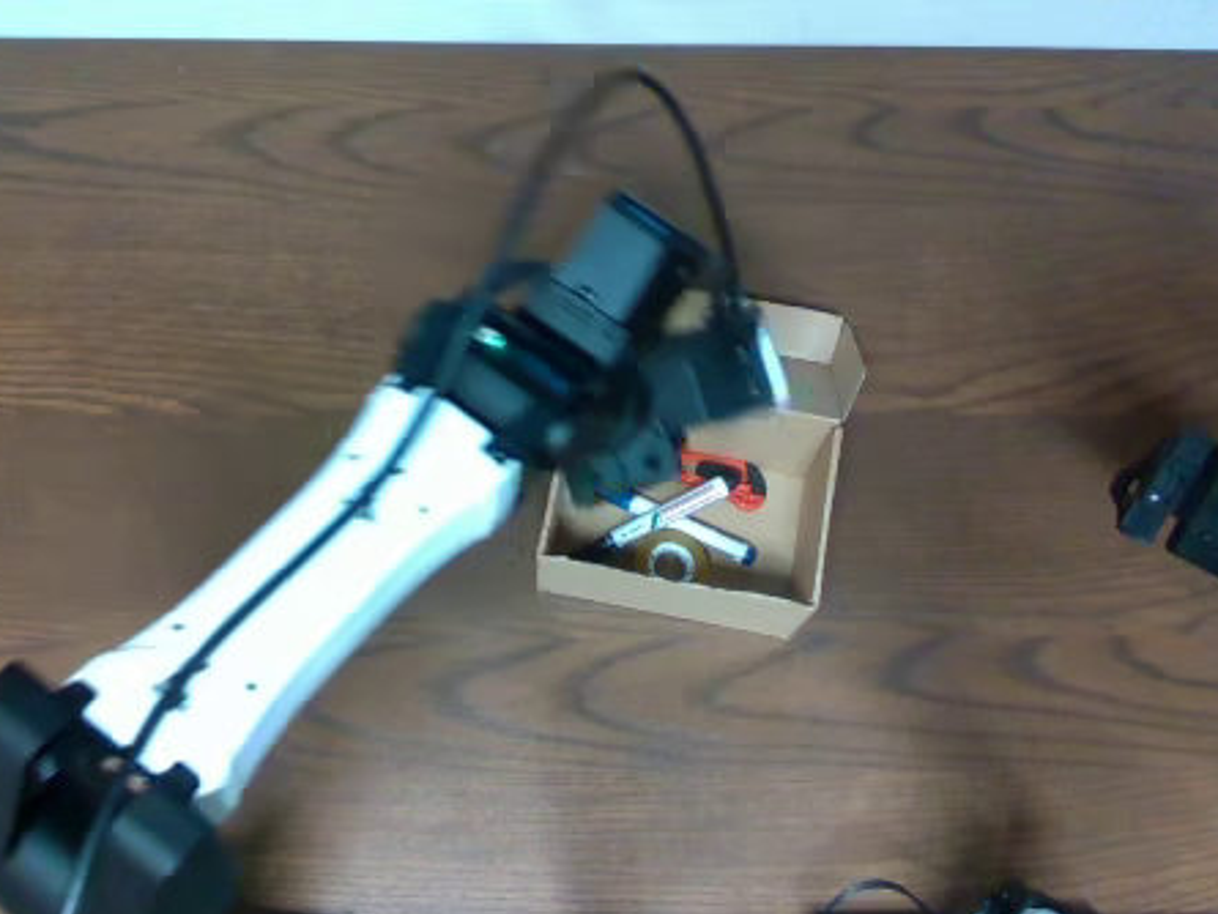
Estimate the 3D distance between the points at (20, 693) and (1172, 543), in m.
0.582
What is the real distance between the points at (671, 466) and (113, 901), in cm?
36.1
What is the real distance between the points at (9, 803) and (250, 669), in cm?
9.0
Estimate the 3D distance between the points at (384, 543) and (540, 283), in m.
0.158
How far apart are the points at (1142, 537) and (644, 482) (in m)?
0.288
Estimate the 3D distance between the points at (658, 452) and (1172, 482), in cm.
29.0
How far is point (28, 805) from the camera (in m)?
0.454
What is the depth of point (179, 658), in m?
0.430
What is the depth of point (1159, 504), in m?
0.696
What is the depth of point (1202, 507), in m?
0.676
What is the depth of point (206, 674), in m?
0.428
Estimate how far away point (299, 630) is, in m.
0.442
